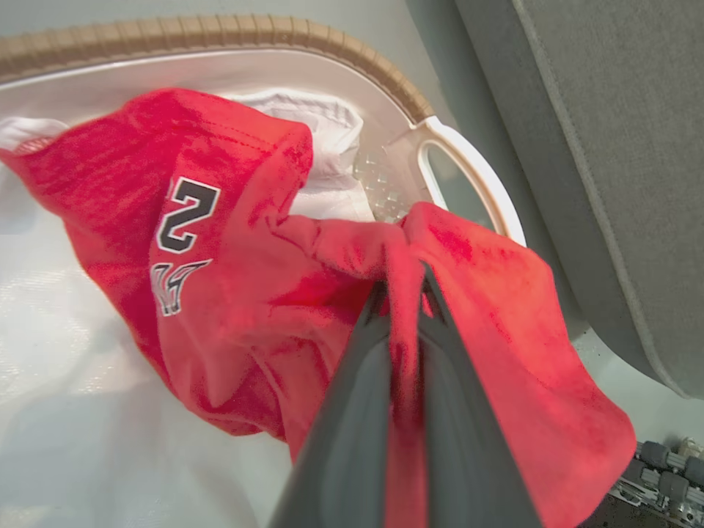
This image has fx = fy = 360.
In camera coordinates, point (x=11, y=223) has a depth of 17.2 cm.
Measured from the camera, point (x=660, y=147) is 21.4 cm away.
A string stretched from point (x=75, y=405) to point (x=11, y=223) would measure 9.8 cm.
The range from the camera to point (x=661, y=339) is 26.4 cm.
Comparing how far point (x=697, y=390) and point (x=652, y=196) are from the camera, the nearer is point (x=652, y=196).
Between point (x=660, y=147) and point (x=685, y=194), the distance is 3.7 cm.
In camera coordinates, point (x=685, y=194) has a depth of 21.2 cm.
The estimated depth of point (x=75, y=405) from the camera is 20.2 cm.
